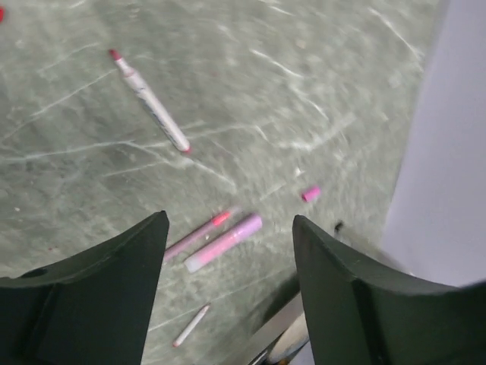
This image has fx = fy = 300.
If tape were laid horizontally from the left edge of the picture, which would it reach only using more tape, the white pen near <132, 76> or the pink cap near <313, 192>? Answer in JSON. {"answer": "the pink cap"}
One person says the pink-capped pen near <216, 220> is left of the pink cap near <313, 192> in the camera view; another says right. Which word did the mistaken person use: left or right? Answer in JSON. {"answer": "right"}
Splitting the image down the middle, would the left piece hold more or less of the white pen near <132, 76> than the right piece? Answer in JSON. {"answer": "more"}
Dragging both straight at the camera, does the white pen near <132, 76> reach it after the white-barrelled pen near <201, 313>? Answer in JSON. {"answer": "no"}
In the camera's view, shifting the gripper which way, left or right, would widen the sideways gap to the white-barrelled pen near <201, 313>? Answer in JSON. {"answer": "right"}
